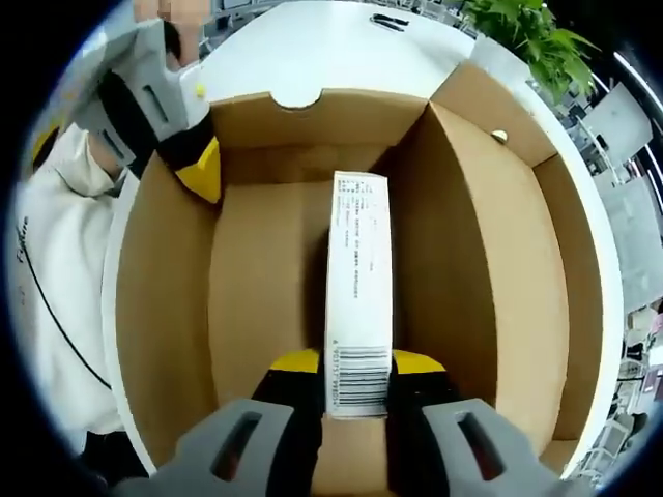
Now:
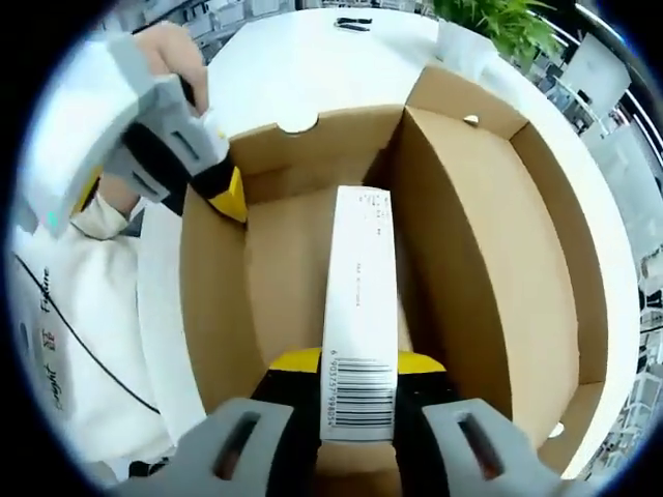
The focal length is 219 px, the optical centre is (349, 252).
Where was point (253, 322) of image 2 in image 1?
[211, 319]
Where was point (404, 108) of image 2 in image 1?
[427, 103]
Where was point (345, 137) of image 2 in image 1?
[350, 122]
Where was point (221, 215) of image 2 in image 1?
[186, 191]
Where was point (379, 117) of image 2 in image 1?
[396, 107]
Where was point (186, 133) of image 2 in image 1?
[158, 88]
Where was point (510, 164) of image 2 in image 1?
[530, 192]
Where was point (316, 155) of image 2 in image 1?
[312, 139]
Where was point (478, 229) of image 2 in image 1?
[494, 266]
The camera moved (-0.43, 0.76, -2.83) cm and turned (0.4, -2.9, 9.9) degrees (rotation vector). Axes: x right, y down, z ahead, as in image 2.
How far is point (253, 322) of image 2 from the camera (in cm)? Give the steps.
Match in image 1: (211, 319)
Lens distortion: too large to triangulate
Estimated depth ≈ 16.5 cm
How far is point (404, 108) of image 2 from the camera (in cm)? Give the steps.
Match in image 1: (427, 103)
Lens distortion: too large to triangulate
Estimated depth ≈ 12.9 cm
